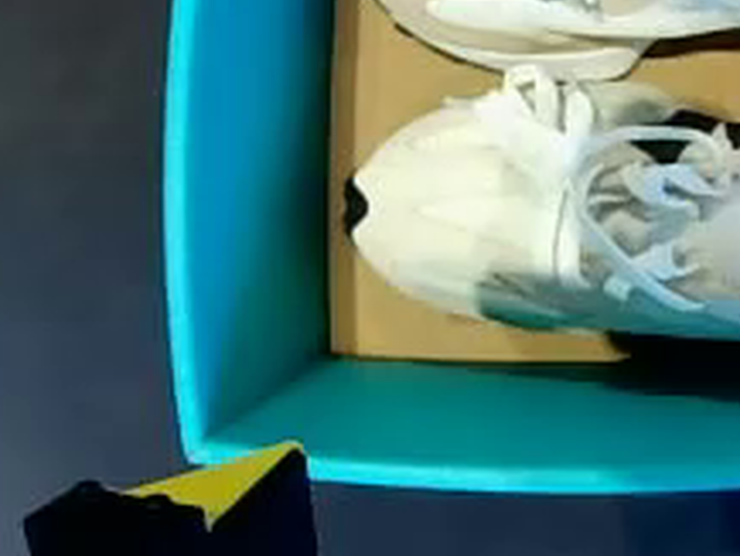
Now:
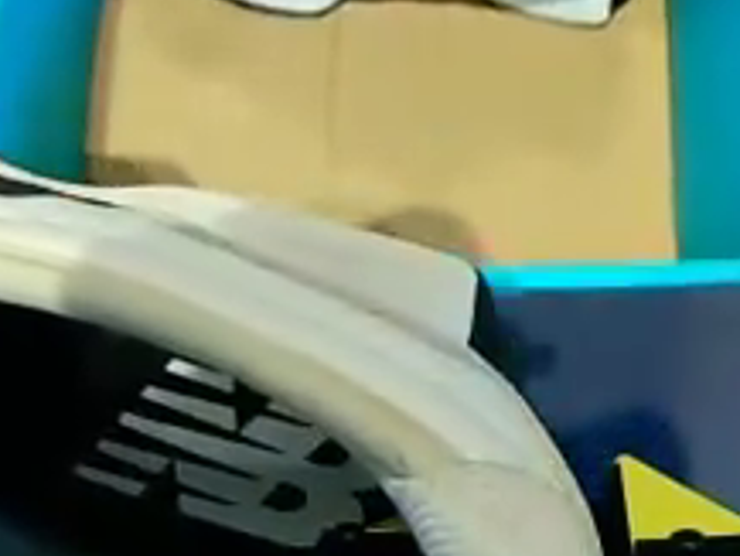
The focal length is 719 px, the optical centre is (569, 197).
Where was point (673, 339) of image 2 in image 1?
out of view
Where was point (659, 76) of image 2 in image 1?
out of view
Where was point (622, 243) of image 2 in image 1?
out of view
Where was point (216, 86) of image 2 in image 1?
hidden
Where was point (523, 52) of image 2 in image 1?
out of view
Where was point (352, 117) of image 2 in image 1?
hidden
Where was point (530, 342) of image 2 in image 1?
out of view
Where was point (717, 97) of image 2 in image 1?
out of view
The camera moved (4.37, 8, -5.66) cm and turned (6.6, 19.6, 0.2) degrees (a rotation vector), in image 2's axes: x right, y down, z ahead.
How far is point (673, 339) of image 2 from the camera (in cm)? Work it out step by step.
Match in image 1: out of view, so can't triangulate
Depth by eye ≈ 44.2 cm
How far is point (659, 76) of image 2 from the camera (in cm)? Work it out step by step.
Match in image 1: out of view, so can't triangulate
Depth by eye ≈ 45.3 cm
